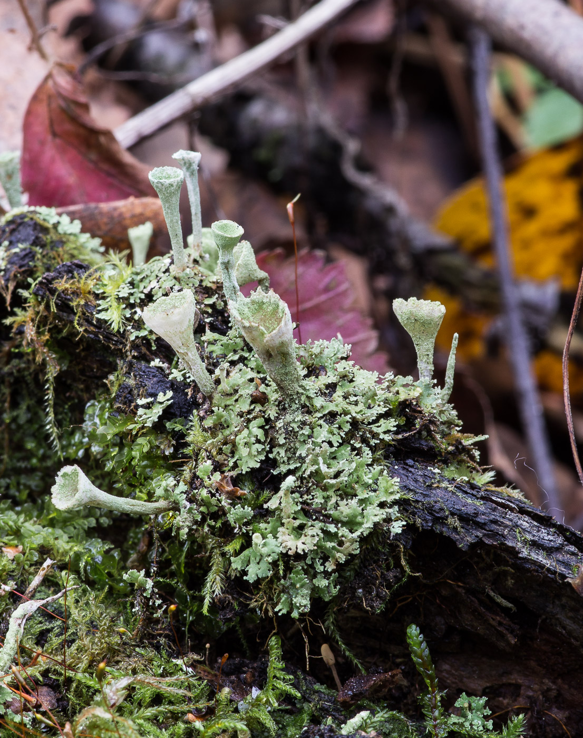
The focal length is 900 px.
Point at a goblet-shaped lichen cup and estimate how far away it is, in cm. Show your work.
Position in the image: (90, 494)
Opposite edges: (52, 485), (171, 509)
Size in pixels = √((171 - 52)² + (509 - 485)²) = 121 px
Real size ≈ 1.8 cm
Distance from the camera = focal length · real size / size in pixels = 900 · 1.8 / 121 = 13.4 cm
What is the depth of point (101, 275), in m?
0.155
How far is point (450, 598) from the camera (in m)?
0.140
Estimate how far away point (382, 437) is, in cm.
14.3
